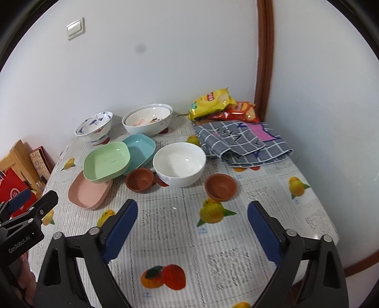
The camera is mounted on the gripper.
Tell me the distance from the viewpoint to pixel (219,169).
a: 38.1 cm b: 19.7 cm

a

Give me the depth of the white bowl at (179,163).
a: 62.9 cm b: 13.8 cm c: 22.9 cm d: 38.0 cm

d

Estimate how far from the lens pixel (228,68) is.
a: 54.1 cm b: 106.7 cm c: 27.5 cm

a

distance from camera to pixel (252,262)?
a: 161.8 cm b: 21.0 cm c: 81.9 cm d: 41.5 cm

b

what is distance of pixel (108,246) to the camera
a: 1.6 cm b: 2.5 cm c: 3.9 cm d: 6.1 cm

d

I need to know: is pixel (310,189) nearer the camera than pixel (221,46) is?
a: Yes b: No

a

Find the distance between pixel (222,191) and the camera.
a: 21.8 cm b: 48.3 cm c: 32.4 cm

c

